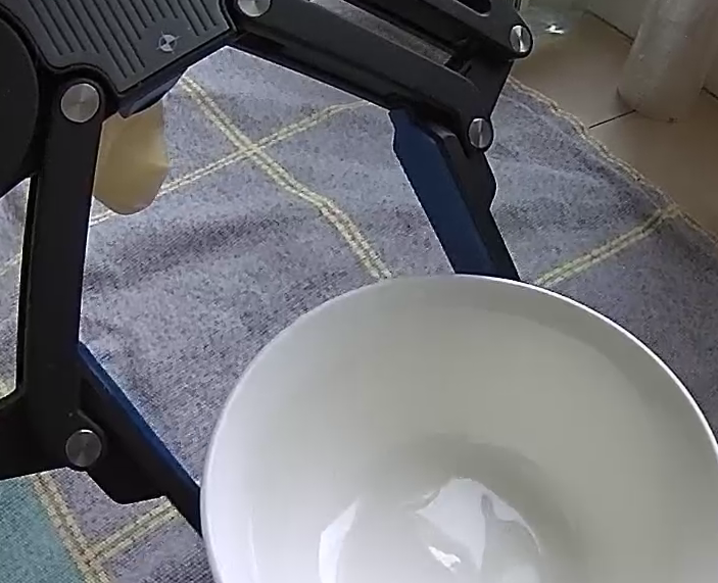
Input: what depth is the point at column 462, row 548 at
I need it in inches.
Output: about 6.4 in
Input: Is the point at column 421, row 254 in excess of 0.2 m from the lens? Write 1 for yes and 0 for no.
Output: 1
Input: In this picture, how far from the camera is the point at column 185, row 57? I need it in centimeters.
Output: about 13.6 cm
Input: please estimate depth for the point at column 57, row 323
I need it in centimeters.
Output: about 12.9 cm
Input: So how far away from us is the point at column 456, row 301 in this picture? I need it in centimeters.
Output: about 17.3 cm
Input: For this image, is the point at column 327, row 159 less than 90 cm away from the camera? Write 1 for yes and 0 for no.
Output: 1
